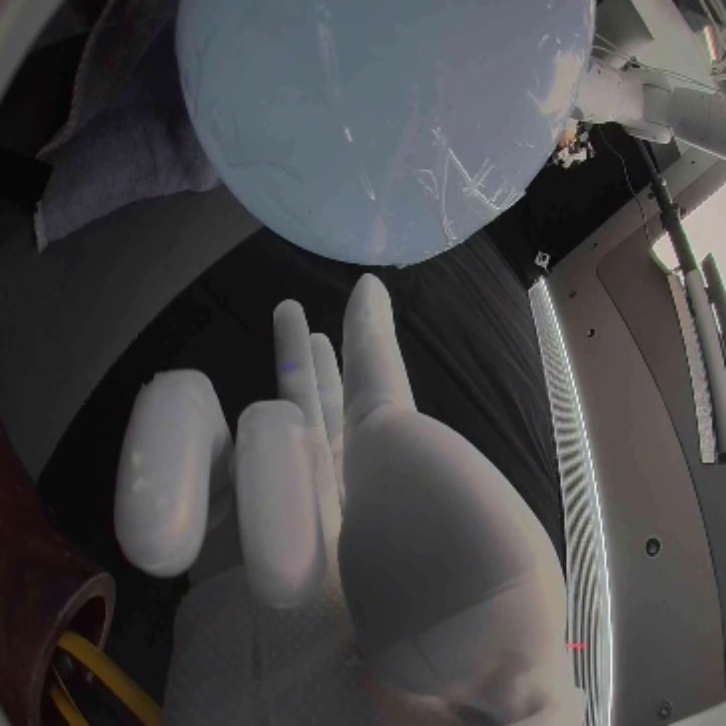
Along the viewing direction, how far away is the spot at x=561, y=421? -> Approx. 1481 mm
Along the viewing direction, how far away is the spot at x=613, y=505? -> Approx. 921 mm
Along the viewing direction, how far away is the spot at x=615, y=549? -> Approx. 804 mm
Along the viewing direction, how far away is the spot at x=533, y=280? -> Approx. 2425 mm
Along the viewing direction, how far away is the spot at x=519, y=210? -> Approx. 2169 mm
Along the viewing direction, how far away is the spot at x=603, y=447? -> Approx. 1128 mm
